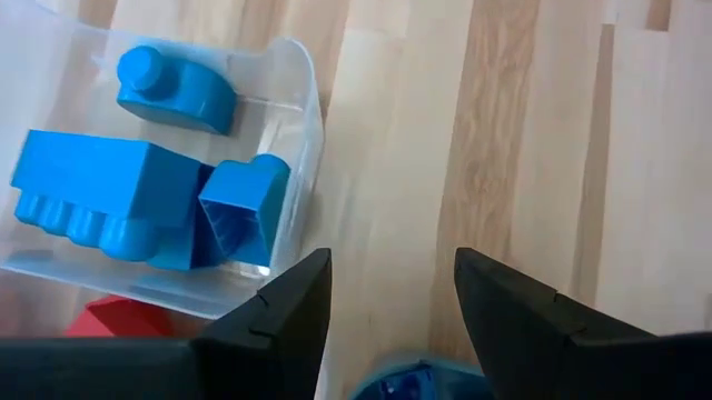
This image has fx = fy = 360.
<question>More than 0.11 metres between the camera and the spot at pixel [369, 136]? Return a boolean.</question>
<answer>True</answer>
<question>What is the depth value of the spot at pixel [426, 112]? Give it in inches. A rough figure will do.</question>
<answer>10 inches</answer>
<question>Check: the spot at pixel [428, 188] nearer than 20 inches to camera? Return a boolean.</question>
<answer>True</answer>
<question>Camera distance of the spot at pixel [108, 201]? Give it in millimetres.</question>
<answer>174 millimetres</answer>
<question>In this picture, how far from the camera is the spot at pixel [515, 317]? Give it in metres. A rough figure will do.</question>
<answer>0.07 metres</answer>
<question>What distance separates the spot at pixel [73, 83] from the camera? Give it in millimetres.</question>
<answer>264 millimetres</answer>
